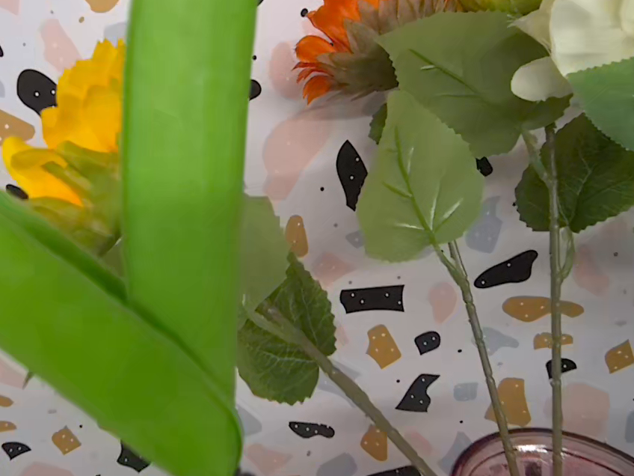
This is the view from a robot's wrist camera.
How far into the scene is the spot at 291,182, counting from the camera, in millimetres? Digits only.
374
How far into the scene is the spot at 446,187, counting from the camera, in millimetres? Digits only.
268
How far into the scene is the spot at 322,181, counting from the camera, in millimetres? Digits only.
380
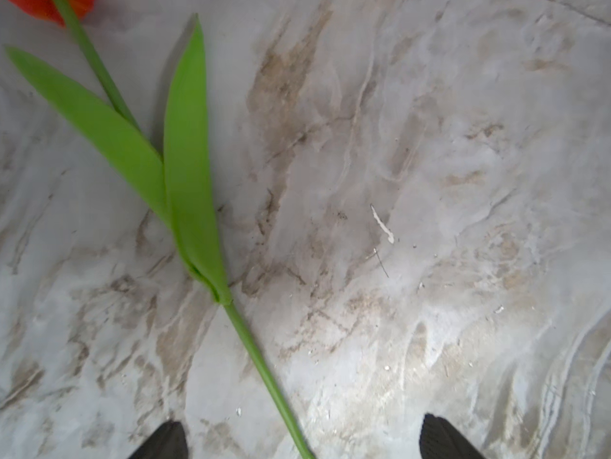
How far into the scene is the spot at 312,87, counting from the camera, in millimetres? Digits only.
147
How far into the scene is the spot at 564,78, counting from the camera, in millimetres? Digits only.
147
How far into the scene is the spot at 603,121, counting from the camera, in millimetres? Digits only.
148
